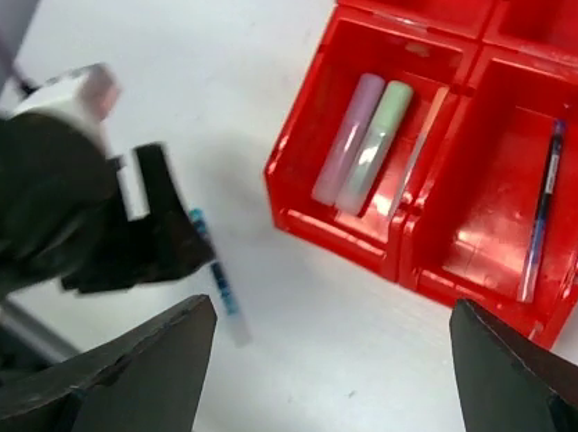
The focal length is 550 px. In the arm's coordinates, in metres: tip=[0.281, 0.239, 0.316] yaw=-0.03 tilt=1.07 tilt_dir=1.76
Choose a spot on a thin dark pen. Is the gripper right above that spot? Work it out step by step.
Thin dark pen: at (542, 209)
Where the gripper would land: (487, 319)
Offset right in the image ≈ 0.046 m
Offset up in the image ≈ 0.080 m
Image right, in the arm's axes = (cos(yaw), sin(yaw)) = (cos(-0.03), sin(-0.03)) = (1.000, -0.030)
Image up, in the arm's axes = (-sin(yaw), cos(yaw)) = (0.030, 1.000)
Move = offset right × image right + offset up × image up = 0.046 × (1.000, -0.030) + 0.080 × (0.030, 1.000) = (0.048, 0.079) m
Target = tip + move = (0.281, 0.239) + (0.048, 0.079) = (0.329, 0.318) m
Length of the move = √(0.048² + 0.079²) = 0.092 m
Lined up (within 0.02 m)? 0.092 ≥ 0.02, so no
